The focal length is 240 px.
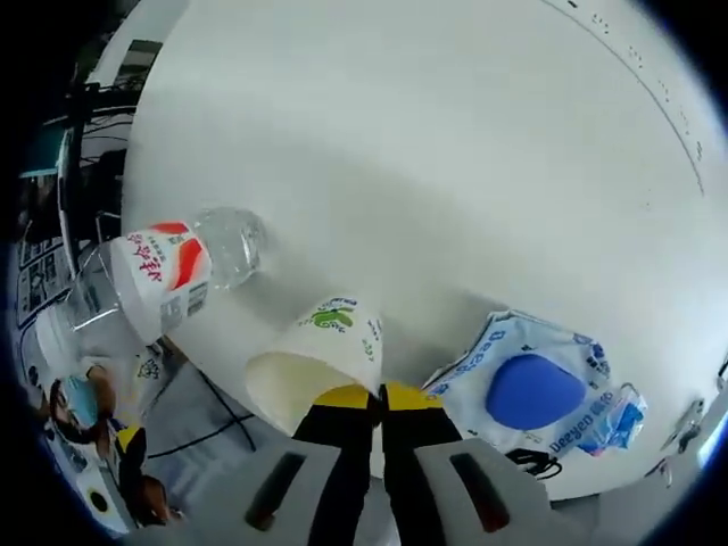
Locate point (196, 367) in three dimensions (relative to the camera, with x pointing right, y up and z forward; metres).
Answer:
(-0.287, -0.147, 0.286)

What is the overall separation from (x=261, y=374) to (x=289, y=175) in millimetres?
123

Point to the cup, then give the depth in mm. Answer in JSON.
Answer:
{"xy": [324, 353], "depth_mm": 87}

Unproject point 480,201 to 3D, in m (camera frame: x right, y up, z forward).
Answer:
(0.060, 0.043, 0.123)

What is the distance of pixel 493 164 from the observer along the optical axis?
0.370 ft

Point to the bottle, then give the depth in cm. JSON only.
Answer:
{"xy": [171, 267], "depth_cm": 8.6}

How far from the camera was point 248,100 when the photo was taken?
12.8cm

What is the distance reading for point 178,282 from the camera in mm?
90

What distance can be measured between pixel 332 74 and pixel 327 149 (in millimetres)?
55

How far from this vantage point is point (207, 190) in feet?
0.534

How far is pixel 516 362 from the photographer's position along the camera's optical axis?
0.140 meters

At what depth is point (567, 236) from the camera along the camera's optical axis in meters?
0.113

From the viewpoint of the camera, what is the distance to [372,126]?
12.1cm

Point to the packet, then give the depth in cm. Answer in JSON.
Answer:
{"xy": [536, 393], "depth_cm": 14.2}

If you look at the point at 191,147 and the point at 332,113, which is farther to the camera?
the point at 191,147

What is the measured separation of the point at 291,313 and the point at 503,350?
15.9 centimetres

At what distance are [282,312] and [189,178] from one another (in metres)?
0.161

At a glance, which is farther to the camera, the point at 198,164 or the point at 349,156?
the point at 198,164

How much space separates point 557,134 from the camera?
3.68 inches

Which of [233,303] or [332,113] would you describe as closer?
[332,113]
